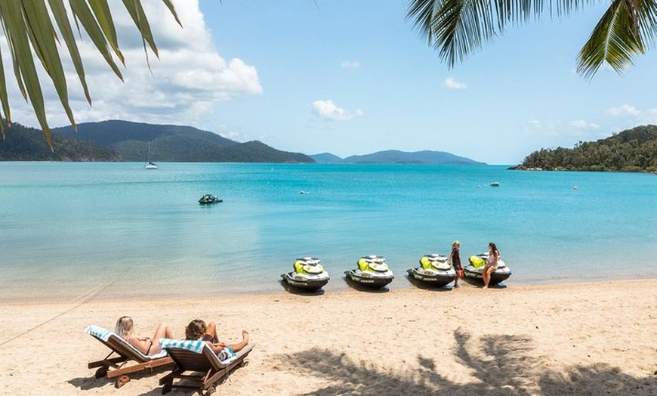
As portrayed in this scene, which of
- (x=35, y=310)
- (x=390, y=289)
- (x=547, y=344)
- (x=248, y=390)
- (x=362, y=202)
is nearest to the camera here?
(x=248, y=390)

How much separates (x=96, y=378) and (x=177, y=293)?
7.16m

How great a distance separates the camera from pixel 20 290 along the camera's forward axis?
13836mm

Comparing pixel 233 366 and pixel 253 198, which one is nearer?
pixel 233 366

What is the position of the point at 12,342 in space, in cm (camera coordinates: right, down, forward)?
(-573, 262, 848)

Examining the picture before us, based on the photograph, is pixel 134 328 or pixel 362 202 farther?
pixel 362 202

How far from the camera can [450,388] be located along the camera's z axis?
6.12 m

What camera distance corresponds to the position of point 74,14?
2.84 feet

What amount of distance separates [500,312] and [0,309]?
38.5 feet

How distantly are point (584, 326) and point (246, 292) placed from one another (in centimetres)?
866

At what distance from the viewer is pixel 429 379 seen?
6520 mm

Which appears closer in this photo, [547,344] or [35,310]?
[547,344]

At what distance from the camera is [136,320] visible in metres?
10.1

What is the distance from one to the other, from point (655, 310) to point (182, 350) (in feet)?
31.5

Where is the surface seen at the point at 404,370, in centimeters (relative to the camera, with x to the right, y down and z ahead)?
(111, 251, 682)

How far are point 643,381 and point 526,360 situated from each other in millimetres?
1453

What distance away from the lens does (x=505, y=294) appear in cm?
1252

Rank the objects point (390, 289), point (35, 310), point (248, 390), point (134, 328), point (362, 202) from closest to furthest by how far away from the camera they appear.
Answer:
point (248, 390) < point (134, 328) < point (35, 310) < point (390, 289) < point (362, 202)

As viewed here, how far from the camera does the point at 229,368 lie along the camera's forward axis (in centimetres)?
643

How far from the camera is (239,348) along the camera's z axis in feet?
22.9

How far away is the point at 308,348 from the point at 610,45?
640 centimetres

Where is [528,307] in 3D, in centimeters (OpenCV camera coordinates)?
(441, 242, 1033)

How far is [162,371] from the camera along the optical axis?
6.84 metres
